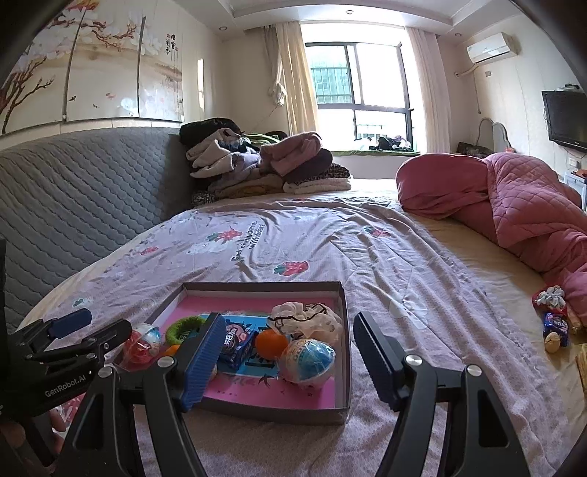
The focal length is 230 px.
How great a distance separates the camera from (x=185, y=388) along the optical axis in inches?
2.48

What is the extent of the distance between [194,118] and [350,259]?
82.93 inches

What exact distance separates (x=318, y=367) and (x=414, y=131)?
12.352ft

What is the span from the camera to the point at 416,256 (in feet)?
1.48

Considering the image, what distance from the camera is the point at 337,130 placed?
2.95m

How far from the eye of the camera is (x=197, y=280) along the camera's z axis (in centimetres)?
46.3

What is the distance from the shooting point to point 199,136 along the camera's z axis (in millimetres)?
1259

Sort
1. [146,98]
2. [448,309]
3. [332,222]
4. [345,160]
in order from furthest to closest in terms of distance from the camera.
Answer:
1. [345,160]
2. [146,98]
3. [332,222]
4. [448,309]

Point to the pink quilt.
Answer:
[514,205]

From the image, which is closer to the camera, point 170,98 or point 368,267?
point 368,267

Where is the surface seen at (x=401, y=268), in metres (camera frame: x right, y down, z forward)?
(0.224, 0.023, 0.422)

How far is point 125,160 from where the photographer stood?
803 millimetres

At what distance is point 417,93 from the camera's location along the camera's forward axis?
2049mm

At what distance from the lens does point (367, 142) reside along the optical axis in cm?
268.3

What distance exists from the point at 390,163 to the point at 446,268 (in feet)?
8.64

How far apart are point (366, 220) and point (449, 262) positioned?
0.29 meters

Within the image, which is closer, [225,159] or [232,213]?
[232,213]

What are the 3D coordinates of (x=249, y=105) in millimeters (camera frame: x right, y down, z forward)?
(-523, -1907, 2337)
